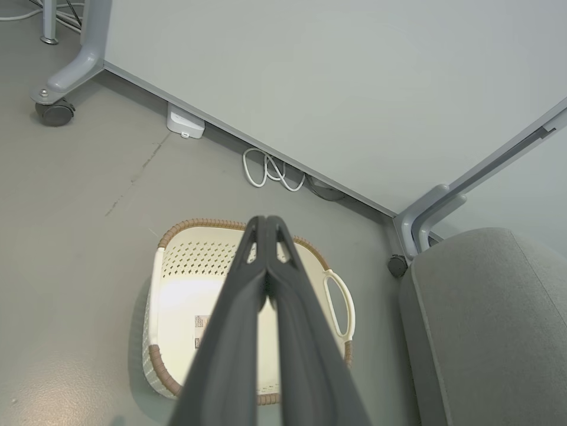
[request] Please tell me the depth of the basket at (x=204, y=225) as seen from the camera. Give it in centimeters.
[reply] About 42.5 cm
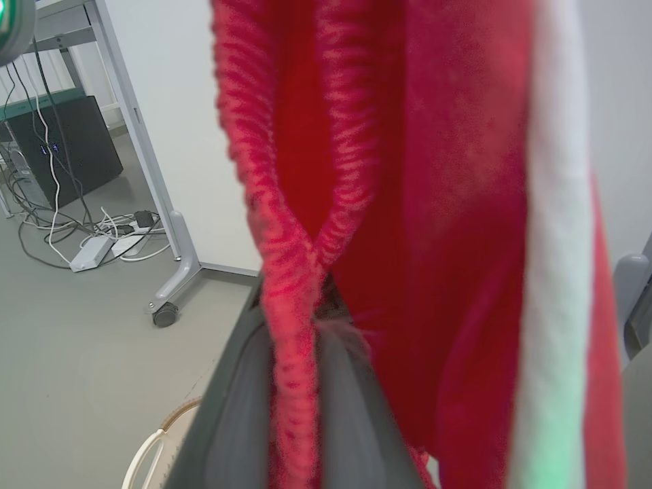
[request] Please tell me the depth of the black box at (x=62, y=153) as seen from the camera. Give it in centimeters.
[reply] About 146.7 cm
